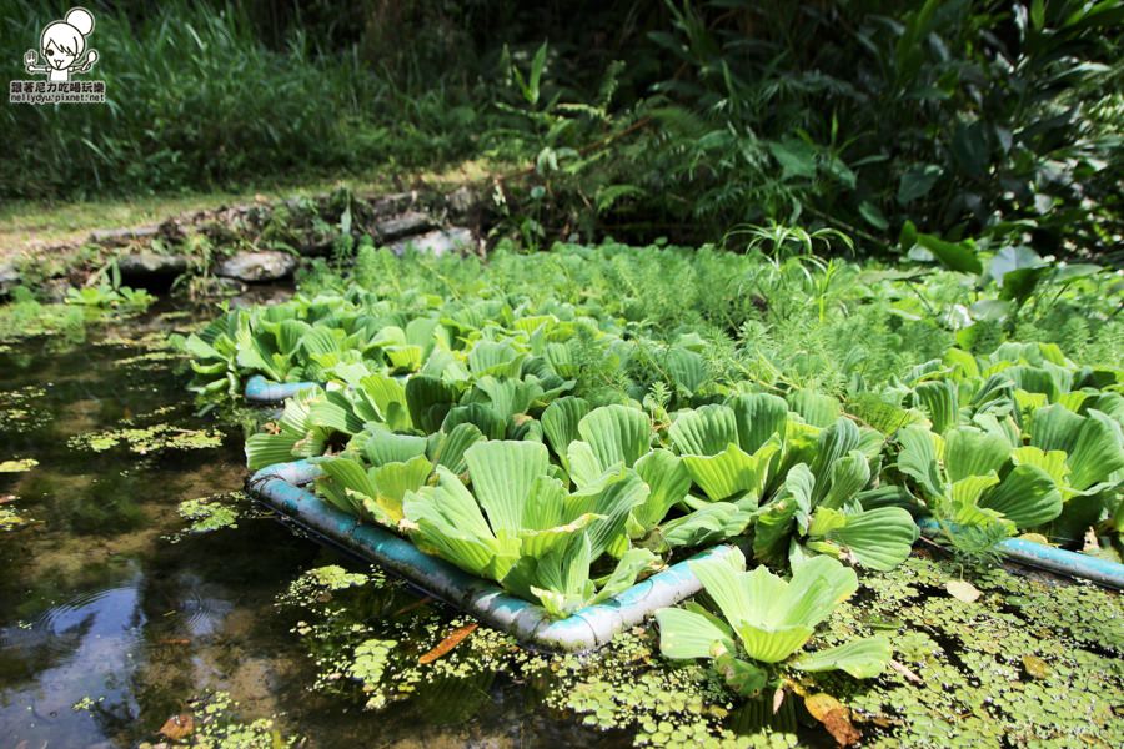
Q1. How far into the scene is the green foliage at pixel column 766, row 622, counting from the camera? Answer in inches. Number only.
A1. 44.0

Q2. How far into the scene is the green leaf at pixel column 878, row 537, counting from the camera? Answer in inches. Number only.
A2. 50.7

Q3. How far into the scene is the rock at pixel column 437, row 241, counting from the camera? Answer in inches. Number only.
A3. 146.3

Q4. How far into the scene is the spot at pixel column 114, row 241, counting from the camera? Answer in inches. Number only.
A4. 127.3

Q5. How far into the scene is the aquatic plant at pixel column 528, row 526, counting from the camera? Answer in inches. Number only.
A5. 48.3

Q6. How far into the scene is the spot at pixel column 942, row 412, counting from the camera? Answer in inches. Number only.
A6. 59.5

